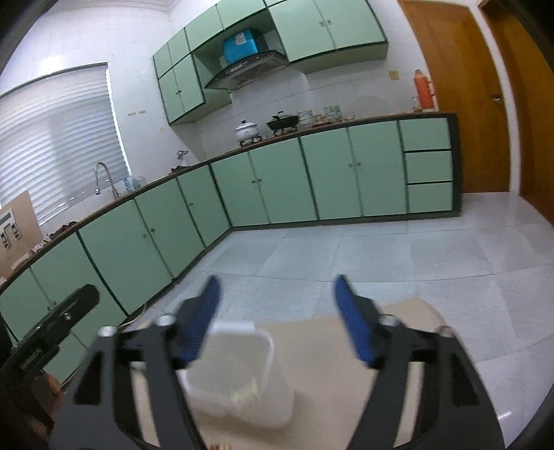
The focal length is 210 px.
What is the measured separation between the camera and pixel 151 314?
119.1 cm

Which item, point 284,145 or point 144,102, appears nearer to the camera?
point 284,145

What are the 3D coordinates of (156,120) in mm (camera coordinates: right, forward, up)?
(-1363, 1868, 1181)

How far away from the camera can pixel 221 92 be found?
6.195ft

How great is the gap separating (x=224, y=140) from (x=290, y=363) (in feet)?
8.272

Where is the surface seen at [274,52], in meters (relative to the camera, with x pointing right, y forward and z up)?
(-0.037, 1.252, 1.366)

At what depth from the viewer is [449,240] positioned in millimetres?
1026

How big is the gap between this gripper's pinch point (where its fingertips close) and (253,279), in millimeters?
1263

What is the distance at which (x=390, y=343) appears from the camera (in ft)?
0.207

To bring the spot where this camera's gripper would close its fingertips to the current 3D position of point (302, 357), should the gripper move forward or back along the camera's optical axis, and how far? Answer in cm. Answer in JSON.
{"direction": "forward", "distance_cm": 11.6}

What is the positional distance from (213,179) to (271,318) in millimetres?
1475

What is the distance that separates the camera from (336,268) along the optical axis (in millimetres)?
1202

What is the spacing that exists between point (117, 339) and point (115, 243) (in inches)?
56.81

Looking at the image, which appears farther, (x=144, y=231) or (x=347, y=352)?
(x=144, y=231)

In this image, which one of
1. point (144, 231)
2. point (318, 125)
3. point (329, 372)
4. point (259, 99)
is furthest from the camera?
point (259, 99)

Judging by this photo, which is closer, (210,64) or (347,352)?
(347,352)

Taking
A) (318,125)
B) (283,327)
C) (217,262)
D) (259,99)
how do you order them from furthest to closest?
(259,99)
(217,262)
(318,125)
(283,327)

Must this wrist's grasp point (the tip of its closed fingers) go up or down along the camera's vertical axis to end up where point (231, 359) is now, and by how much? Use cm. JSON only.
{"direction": "down", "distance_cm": 9.2}

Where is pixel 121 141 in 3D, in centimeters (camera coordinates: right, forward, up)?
(-153.7, 152.3, 83.3)

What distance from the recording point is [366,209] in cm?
152.0

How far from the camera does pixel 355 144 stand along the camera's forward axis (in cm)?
132.3

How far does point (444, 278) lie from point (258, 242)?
4.656 feet

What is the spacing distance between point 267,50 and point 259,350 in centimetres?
232.6

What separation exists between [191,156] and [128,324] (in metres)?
1.989

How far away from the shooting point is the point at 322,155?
1463 mm

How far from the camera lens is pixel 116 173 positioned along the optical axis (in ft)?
4.959

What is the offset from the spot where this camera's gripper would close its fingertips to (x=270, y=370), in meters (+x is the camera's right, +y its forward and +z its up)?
(-0.007, 0.002, -0.070)
